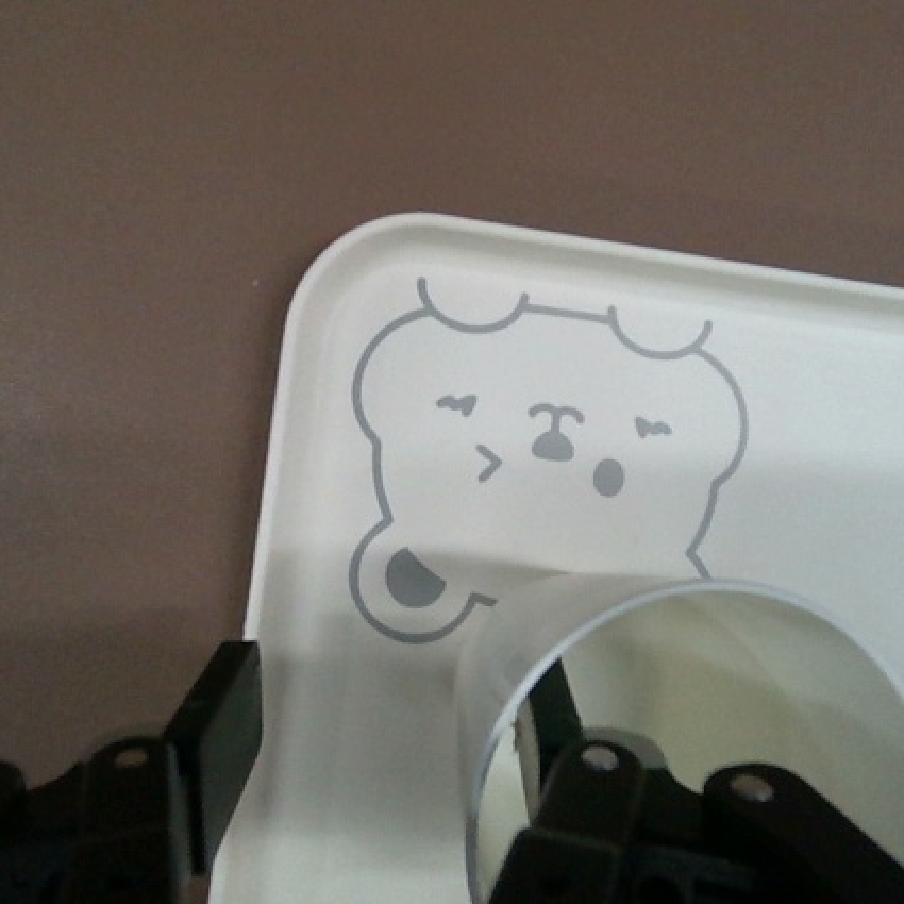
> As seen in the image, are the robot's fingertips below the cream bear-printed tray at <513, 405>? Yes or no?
yes
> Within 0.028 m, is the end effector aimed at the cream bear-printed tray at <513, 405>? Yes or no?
no
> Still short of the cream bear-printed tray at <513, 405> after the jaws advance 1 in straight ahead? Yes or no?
yes
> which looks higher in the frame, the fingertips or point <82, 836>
the fingertips
